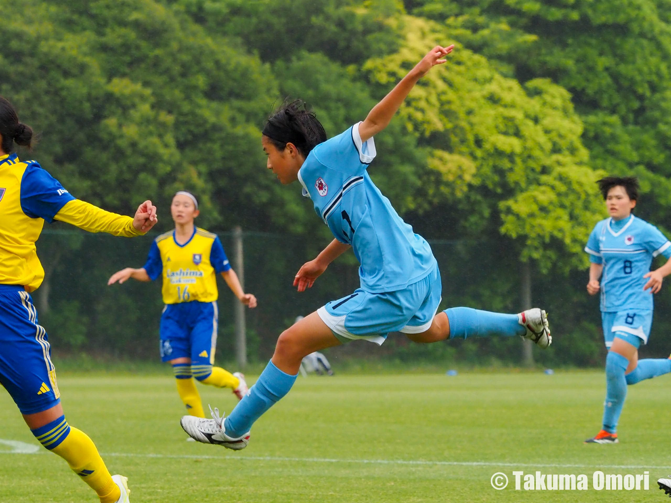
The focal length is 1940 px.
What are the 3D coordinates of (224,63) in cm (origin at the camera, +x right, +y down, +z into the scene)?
(-263, -446, 4612)

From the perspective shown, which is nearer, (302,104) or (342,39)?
(302,104)

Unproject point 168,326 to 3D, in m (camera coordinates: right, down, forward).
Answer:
(-1.54, 0.70, 18.02)

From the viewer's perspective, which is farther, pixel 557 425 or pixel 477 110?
pixel 477 110

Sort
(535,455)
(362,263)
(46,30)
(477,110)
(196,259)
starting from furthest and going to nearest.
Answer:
(477,110) → (46,30) → (196,259) → (535,455) → (362,263)

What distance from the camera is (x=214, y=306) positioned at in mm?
18312

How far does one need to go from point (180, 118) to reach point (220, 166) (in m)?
1.60

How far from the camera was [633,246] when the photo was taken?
16.8 meters

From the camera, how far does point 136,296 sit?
1560 inches

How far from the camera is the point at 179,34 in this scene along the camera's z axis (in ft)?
149

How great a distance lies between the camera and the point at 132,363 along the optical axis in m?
39.4

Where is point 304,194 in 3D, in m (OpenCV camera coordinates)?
(-0.15, -0.29, 9.73)

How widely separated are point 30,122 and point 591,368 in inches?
575

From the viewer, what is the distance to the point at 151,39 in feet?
147

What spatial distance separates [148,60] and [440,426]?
2703 centimetres

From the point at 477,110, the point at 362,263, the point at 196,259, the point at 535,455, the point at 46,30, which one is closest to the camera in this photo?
the point at 362,263

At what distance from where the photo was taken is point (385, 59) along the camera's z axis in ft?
167

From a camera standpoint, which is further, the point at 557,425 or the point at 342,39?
the point at 342,39

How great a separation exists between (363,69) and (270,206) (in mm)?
6417

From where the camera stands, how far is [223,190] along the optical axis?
154 ft

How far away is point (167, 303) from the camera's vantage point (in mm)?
18219

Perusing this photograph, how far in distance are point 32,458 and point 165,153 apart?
28.6 m

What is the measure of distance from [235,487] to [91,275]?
28.1 meters
